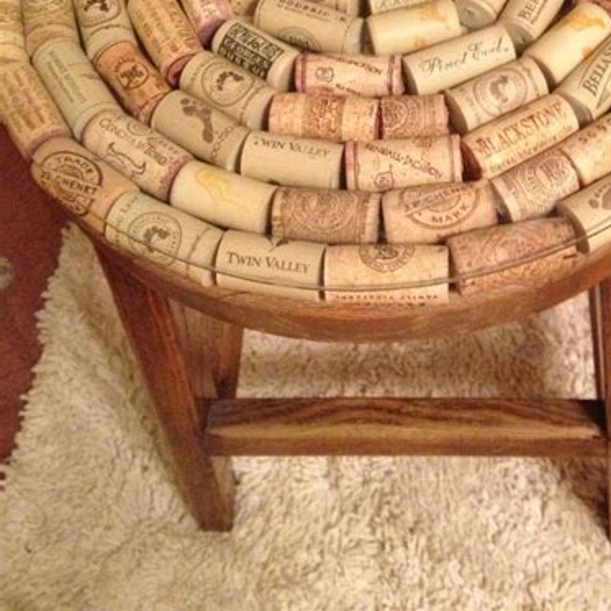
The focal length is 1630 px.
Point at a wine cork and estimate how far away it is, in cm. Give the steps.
Position in the image: (513, 256)
Endpoints: (452, 266), (575, 246)
Size in pixels = √((575 - 452)² + (266 - 246)²) = 125 px
Real size ≈ 4.9 cm
Distance from the camera = focal length × real size / size in pixels = 1630 × 4.9 / 125 = 63.9 cm
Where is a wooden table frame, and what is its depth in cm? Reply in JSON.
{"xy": [397, 426], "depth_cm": 79.6}
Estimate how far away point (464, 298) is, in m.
0.64
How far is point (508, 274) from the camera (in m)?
0.64
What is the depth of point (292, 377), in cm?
93.8
